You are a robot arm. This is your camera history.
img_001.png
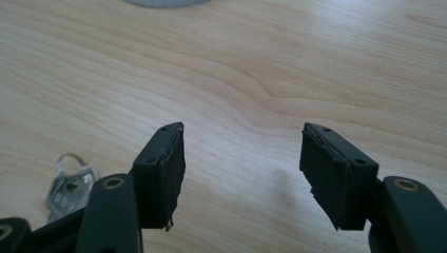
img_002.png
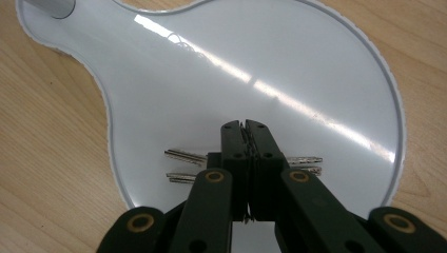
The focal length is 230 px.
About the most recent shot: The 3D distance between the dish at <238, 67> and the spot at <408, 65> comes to 0.100 m.
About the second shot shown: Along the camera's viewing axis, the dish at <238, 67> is 0.138 m out.
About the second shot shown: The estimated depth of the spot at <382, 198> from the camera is 0.126 m.
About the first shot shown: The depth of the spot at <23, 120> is 0.164 m.
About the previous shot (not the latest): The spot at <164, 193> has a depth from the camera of 0.071 m.
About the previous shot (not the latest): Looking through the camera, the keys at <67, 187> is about 0.138 m away.
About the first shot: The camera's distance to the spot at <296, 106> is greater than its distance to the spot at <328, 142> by 0.068 m.
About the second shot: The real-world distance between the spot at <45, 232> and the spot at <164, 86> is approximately 0.137 m.
